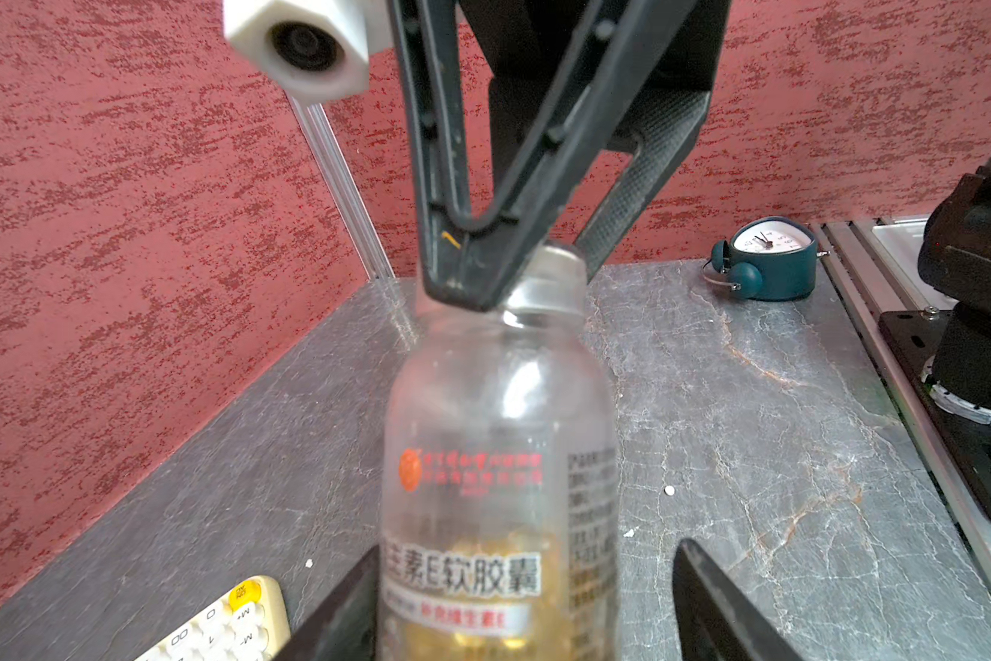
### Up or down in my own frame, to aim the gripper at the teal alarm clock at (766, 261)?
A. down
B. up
A

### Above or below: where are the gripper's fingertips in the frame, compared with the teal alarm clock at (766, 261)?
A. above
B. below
B

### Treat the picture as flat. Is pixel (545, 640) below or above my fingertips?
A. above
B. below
B

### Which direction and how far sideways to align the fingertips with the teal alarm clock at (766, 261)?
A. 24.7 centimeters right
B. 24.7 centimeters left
A

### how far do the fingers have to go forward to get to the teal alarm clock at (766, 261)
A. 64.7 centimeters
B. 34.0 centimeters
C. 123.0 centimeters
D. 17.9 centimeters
B

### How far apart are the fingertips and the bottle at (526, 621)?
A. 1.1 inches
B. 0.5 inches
A

